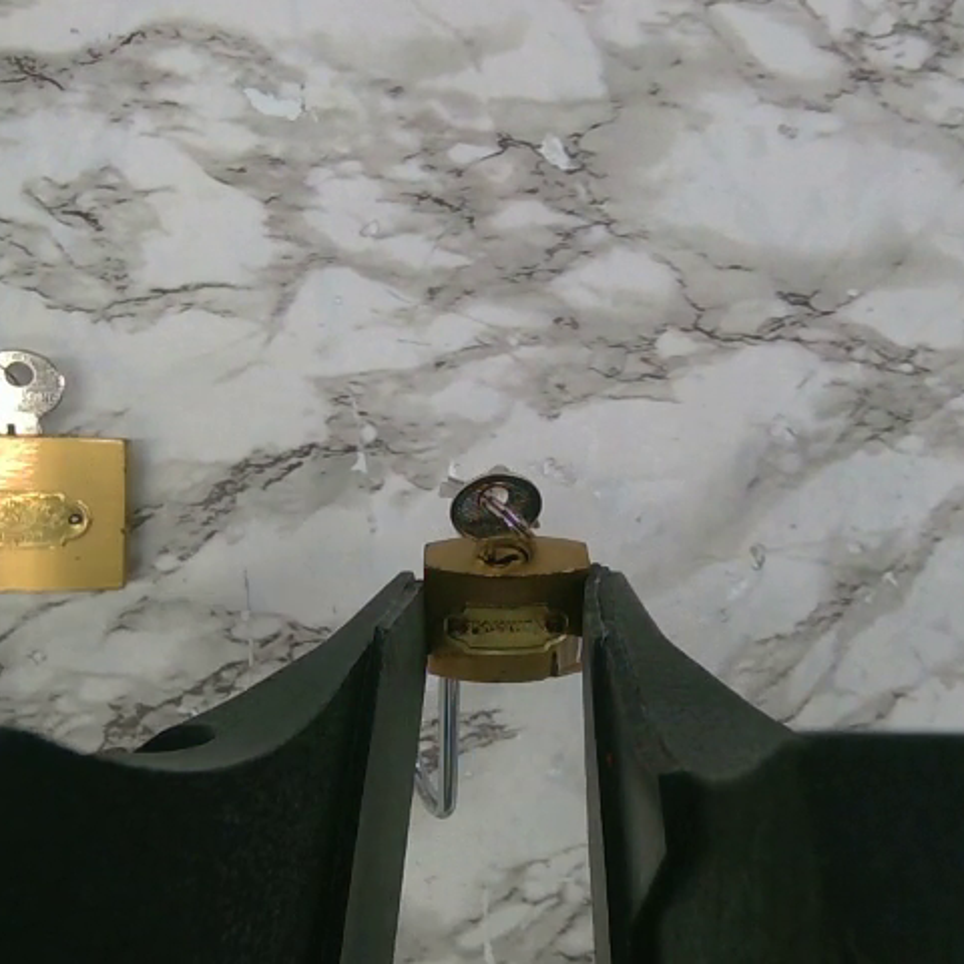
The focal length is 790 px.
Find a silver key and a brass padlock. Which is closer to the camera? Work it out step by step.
Silver key: at (17, 382), depth ≈ 20.1 cm
Brass padlock: at (503, 583), depth ≈ 13.8 cm
Depths: 13.8 < 20.1
Closer to the camera: brass padlock
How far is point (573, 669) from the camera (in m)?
0.148
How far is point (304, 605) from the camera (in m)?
0.229
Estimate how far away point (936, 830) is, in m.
0.031
